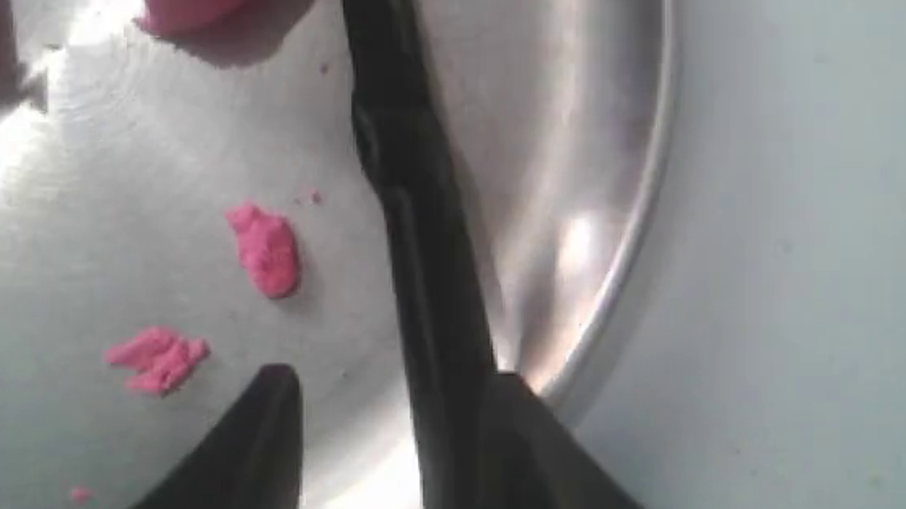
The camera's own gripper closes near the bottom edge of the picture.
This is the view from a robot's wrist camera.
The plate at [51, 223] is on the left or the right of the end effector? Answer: Left.
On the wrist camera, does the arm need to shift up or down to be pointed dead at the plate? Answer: Up.
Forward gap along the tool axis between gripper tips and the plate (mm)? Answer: 73 millimeters.
